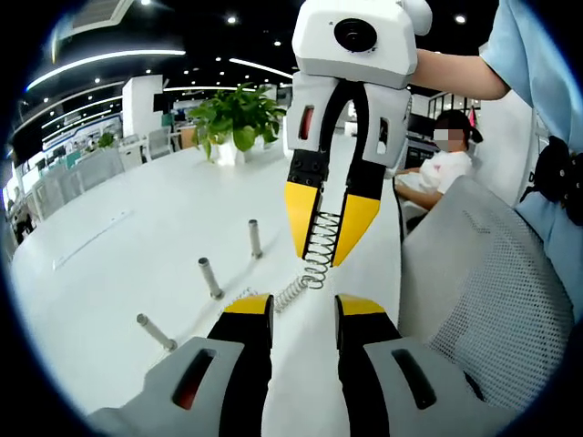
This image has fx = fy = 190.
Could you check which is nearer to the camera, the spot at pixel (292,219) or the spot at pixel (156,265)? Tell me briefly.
Going with the spot at pixel (292,219).
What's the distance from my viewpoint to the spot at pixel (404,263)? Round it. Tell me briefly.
That's 27 centimetres.
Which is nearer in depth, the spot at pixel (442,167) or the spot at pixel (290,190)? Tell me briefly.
The spot at pixel (290,190), by the look of it.
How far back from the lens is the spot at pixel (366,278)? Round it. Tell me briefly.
It's roughly 24 centimetres from the lens.
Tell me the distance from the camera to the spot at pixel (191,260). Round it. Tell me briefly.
Approximately 25 centimetres.
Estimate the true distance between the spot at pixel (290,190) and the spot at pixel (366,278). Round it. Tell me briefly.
I get 18 centimetres.
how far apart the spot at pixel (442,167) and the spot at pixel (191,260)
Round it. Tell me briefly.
Somewhere around 108 centimetres.
